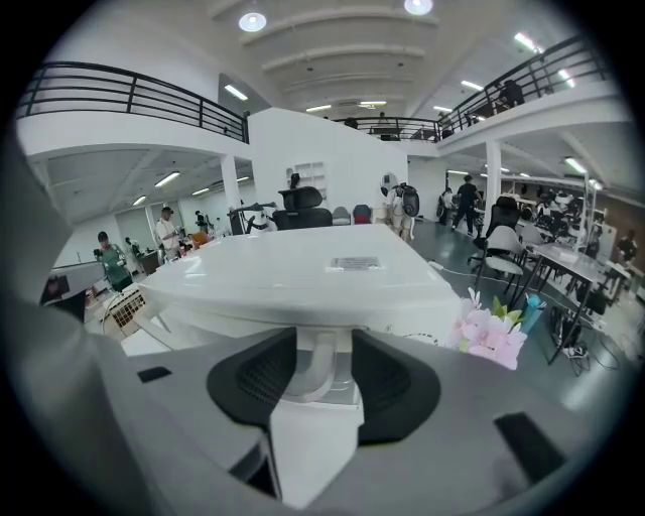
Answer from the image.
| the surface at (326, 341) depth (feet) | 0.4 |
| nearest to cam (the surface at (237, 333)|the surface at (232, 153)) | surface at (237, 333) |
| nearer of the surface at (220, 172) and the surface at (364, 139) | surface at (364, 139) |
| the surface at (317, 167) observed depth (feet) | 11.1 |
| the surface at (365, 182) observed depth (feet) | 11.5 |
